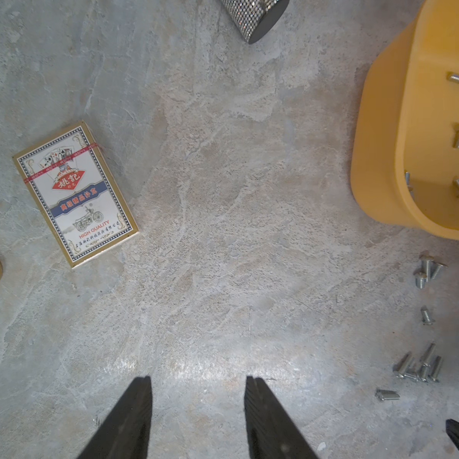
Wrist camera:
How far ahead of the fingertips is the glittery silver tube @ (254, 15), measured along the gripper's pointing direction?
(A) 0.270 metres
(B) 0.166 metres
B
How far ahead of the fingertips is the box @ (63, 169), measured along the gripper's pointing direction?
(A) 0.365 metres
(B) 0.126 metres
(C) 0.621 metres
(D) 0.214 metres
B
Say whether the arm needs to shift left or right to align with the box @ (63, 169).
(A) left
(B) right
A
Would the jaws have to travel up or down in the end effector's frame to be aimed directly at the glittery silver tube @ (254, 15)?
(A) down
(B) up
B
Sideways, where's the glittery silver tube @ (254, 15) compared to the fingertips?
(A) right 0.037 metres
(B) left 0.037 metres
A
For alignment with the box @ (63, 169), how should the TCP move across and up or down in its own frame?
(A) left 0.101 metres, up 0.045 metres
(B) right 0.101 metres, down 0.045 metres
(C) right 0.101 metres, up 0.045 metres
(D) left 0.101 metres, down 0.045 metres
A
